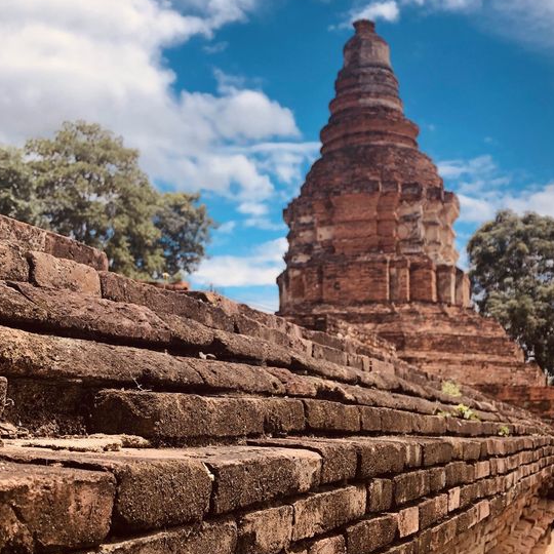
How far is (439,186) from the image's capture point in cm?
2337

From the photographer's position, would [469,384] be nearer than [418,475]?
No

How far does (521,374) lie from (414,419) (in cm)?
1478

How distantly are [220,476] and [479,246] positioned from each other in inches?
1259

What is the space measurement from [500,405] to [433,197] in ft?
37.0

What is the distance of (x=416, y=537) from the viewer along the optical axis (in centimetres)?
373

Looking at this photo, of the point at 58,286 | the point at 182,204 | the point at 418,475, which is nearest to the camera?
the point at 58,286

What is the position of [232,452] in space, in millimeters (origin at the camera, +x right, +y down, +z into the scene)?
(-149, 586, 2318)

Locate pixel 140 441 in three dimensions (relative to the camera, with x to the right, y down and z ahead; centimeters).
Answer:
(-43, 52, 221)

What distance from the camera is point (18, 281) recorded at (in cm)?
251

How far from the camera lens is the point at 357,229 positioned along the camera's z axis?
22.2 metres

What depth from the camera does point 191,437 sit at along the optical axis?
2.47m

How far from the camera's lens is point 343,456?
9.43 ft

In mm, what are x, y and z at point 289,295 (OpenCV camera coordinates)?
(408, 604, 22241)

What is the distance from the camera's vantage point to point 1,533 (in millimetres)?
1341

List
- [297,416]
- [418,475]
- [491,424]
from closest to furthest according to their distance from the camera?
[297,416], [418,475], [491,424]

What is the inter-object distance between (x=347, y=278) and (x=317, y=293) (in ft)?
3.46

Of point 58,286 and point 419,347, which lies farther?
point 419,347

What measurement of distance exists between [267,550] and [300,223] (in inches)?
832

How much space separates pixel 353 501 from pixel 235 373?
2.42ft

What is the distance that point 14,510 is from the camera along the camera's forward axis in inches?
54.2

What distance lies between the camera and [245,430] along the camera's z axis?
2801mm
